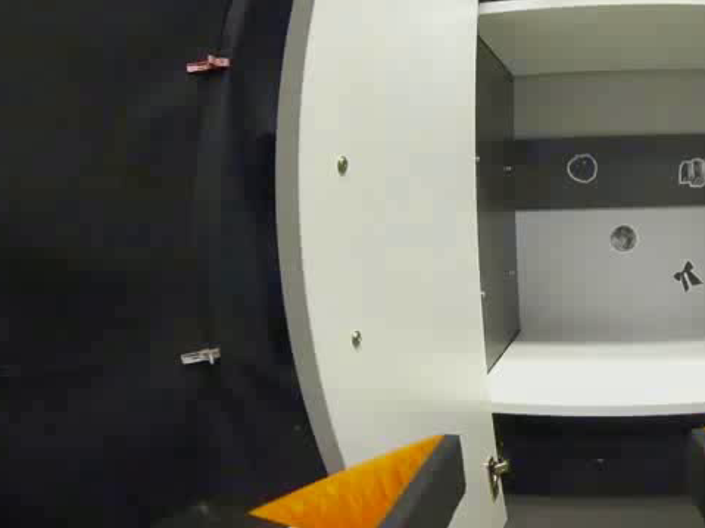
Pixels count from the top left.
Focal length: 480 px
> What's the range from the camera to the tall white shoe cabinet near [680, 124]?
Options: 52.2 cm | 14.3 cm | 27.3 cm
52.2 cm
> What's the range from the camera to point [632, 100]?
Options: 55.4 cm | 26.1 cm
55.4 cm
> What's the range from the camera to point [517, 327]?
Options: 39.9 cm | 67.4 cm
67.4 cm
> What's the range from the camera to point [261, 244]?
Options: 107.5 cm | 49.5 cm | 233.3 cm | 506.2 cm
107.5 cm
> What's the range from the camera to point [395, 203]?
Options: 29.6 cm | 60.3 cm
29.6 cm
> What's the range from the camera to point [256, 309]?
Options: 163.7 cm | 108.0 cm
108.0 cm
